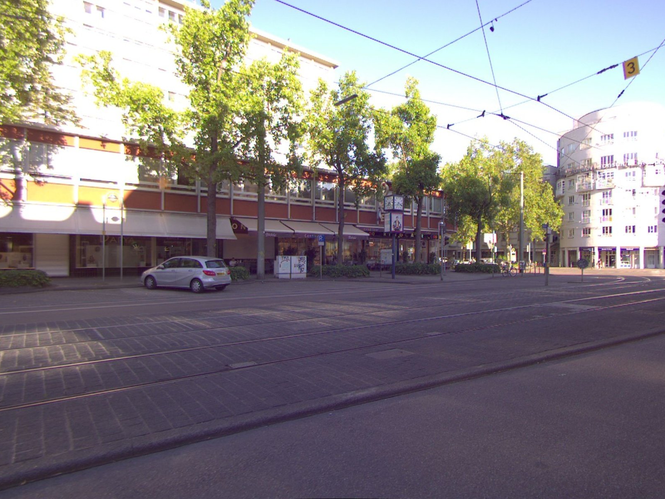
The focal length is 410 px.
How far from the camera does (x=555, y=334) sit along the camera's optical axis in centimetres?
702

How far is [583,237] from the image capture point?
222 ft

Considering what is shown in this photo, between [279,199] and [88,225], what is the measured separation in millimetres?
12663

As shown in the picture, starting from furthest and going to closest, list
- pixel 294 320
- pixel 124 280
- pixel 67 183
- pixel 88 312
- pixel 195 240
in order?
pixel 195 240, pixel 67 183, pixel 124 280, pixel 88 312, pixel 294 320

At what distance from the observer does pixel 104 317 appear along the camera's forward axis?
355 inches

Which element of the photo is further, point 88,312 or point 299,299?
point 299,299

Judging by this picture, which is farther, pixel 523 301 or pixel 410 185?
pixel 410 185

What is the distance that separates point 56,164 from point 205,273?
12094 mm

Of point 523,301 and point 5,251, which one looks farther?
point 5,251

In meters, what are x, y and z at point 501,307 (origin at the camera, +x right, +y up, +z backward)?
(4.45, -1.46, -10.67)

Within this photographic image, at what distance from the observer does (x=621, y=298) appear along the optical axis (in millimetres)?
12873

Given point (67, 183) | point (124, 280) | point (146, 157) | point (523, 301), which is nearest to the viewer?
point (523, 301)

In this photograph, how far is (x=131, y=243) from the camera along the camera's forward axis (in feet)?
104

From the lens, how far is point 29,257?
23.6 meters

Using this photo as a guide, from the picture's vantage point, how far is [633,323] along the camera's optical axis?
8229mm

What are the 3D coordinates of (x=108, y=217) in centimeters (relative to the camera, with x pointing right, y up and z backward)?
(-1283, 176, -2388)

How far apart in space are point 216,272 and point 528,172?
2528 inches

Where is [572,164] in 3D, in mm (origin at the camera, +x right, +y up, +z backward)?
(41175, 13990, -69111)

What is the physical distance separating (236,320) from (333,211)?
25693 millimetres

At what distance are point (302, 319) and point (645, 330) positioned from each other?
265 inches

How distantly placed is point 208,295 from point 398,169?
69.1ft

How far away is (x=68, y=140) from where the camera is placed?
23.0 m

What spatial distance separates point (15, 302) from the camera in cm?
1373
